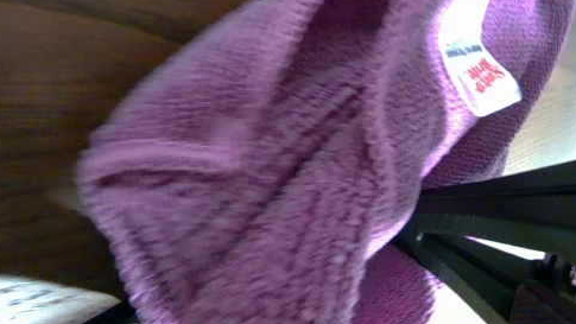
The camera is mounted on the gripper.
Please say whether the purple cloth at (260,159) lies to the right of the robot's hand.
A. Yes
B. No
B
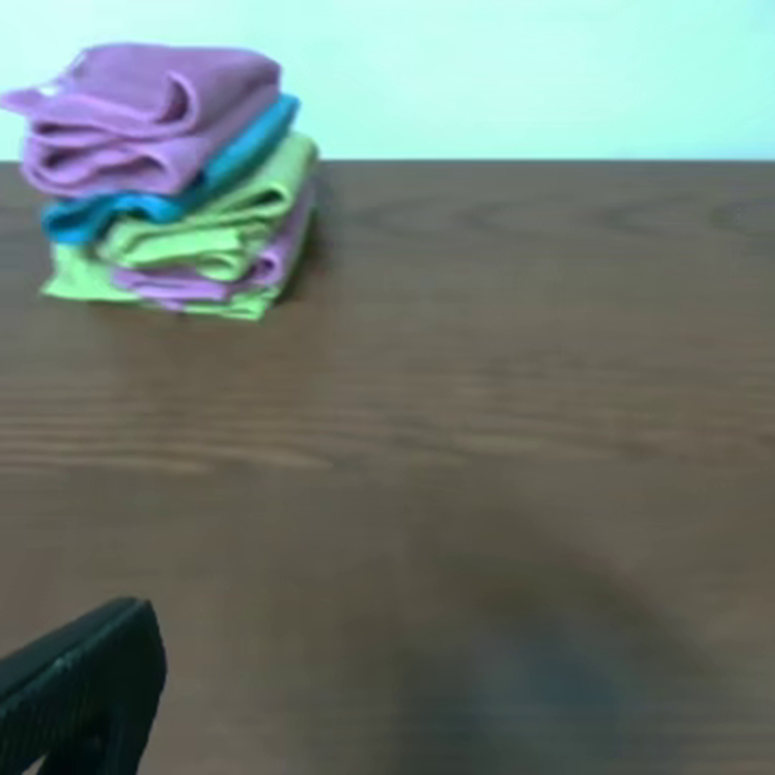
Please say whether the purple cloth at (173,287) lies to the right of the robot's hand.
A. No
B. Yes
A
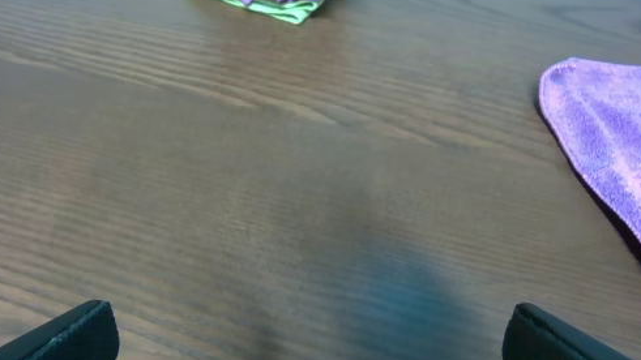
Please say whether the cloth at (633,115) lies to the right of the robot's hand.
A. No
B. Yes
B
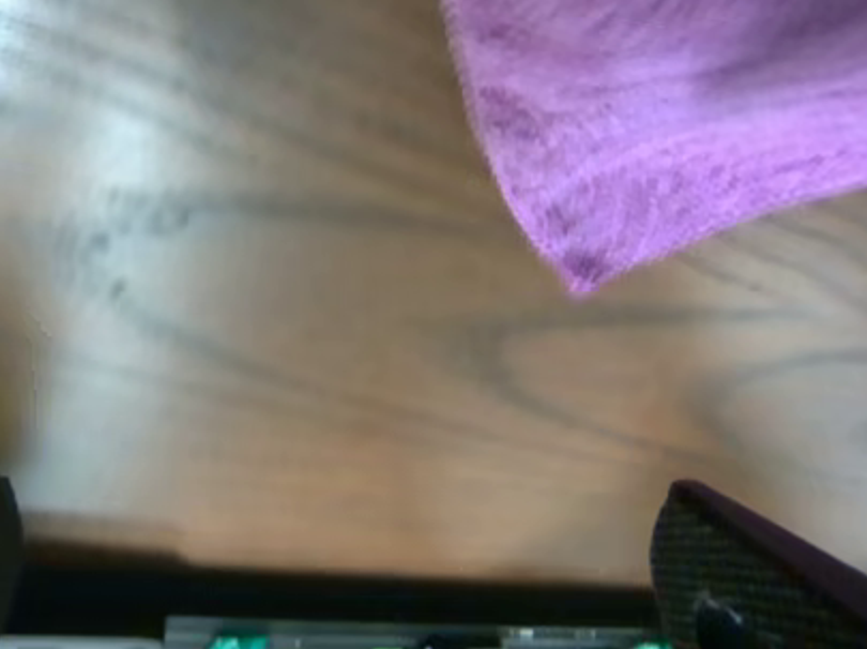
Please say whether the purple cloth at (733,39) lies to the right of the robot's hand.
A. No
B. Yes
B
